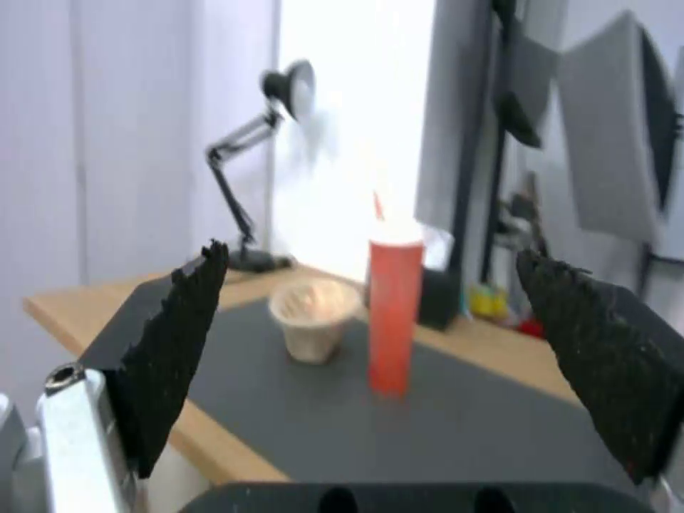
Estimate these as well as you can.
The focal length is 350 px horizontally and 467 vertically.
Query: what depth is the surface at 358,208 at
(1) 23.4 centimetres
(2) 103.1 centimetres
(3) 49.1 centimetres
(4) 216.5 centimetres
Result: 2
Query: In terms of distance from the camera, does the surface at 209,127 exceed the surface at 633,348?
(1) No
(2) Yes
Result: 2
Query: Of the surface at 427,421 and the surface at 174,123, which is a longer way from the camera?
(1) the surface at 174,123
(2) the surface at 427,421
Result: 1
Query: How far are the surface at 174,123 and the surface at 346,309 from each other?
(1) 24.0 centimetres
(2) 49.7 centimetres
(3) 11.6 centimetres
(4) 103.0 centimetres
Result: 4
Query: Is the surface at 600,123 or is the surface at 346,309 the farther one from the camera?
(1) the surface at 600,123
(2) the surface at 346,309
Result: 1
